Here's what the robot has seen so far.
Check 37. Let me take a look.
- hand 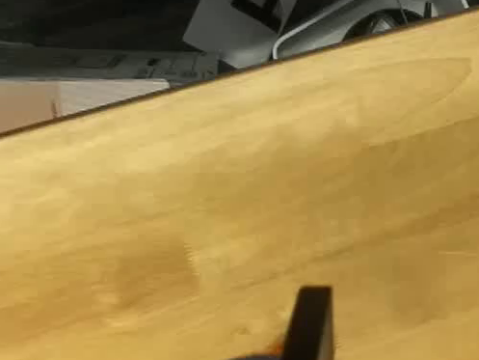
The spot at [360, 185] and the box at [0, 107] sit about 21.0 in from each other.
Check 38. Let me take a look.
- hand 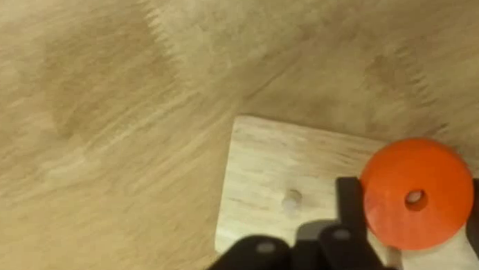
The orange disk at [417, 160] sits 6.0 in from the camera.
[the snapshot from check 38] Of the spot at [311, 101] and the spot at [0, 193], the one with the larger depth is the spot at [0, 193].
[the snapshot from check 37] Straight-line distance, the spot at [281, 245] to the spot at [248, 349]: 3.4 in.
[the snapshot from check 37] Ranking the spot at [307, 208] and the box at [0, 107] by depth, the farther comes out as the box at [0, 107].
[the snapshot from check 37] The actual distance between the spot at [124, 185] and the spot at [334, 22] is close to 29.6 in.
